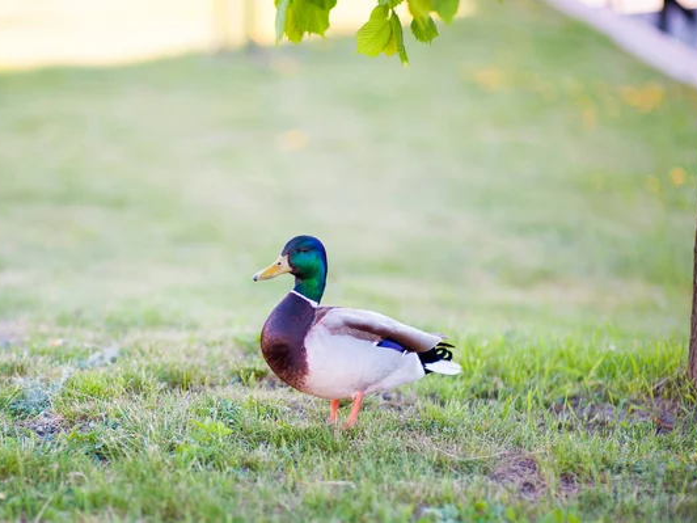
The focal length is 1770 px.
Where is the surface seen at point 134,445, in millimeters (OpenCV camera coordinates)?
(-840, 719, 6934)

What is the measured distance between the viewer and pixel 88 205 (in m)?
21.1

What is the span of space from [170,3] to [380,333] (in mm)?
34760

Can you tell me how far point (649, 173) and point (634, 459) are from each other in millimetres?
16676

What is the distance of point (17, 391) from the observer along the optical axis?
795 cm

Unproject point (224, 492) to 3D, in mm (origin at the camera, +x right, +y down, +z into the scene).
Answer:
(-433, 807, 6191)

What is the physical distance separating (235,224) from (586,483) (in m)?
13.6

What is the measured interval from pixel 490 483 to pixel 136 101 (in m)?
22.9

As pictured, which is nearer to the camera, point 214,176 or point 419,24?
point 419,24

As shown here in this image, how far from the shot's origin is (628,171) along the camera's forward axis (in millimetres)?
23584

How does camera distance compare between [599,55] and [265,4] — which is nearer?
[599,55]

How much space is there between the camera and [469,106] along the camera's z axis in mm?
28645

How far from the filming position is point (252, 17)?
31985mm

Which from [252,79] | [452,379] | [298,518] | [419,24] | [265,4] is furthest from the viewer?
[265,4]

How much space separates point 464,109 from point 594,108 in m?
2.12

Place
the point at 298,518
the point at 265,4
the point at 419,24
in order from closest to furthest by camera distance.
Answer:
the point at 298,518, the point at 419,24, the point at 265,4

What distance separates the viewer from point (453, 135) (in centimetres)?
2659

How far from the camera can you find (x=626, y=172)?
23.5 metres

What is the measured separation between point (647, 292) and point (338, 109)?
12.6 metres

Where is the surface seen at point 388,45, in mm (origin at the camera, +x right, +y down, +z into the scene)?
(164, -887, 7268)

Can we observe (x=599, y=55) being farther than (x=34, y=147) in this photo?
Yes

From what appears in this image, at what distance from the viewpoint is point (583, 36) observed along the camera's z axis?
34.0 meters

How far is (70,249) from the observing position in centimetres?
1805
